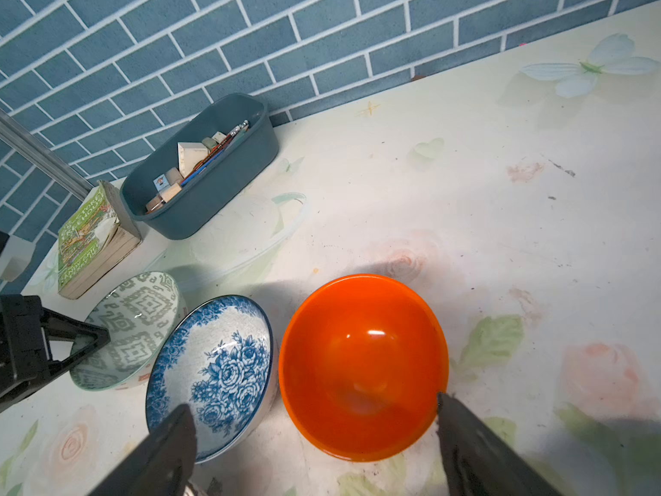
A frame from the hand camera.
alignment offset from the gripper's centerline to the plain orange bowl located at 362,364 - 4 centimeters right; 9 centimeters down.
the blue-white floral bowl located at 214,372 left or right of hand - Left.
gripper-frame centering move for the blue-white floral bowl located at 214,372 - 9 centimeters left; 13 centimeters down.
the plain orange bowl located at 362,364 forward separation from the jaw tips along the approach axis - 10 centimeters.
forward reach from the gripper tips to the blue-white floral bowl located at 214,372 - 13 centimeters.
